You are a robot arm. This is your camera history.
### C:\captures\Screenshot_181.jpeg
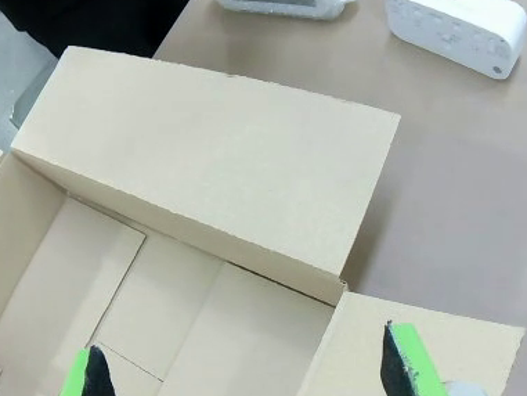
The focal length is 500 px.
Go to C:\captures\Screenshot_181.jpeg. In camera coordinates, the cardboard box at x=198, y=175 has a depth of 36.9 cm.
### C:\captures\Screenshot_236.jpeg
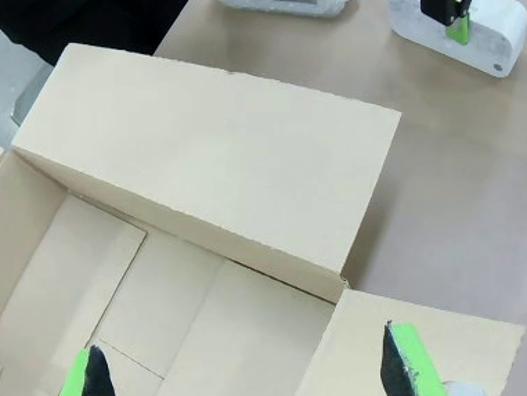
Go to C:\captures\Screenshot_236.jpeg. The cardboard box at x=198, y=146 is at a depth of 37.8 cm.
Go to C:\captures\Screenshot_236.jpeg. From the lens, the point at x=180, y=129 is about 38.9 cm away.
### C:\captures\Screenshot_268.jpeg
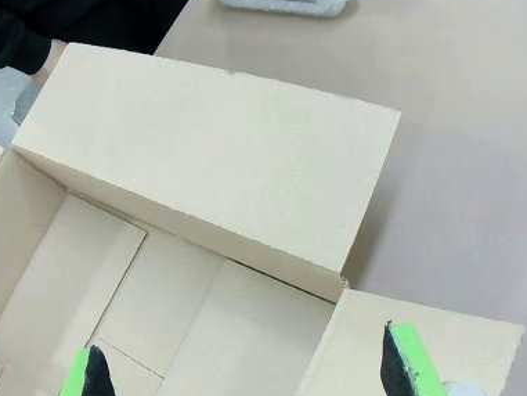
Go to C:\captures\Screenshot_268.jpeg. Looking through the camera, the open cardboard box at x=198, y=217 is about 35.7 cm away.
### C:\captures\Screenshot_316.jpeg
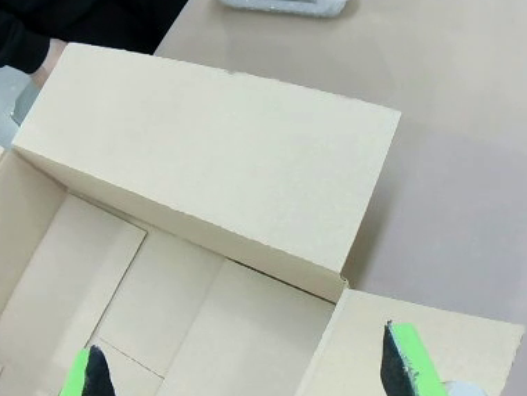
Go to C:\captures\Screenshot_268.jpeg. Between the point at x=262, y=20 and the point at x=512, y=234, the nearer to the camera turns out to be the point at x=512, y=234.
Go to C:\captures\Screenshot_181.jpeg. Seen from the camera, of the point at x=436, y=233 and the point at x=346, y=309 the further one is the point at x=436, y=233.
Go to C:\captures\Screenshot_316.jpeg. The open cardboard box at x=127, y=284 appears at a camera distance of 46.8 cm.
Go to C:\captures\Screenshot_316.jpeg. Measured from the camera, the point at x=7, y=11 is 64.5 cm away.
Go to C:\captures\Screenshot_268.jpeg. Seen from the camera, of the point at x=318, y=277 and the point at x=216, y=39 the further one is the point at x=216, y=39.
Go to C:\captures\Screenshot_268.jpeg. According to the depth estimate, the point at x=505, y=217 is 40.0 cm from the camera.
